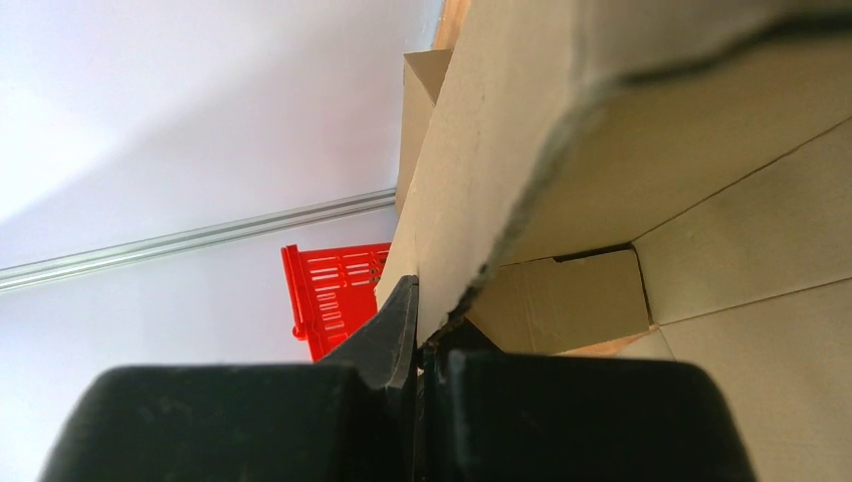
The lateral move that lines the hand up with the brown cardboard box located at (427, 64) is 1.1 centimeters right.
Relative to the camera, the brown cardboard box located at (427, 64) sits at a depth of 46.3 centimeters.
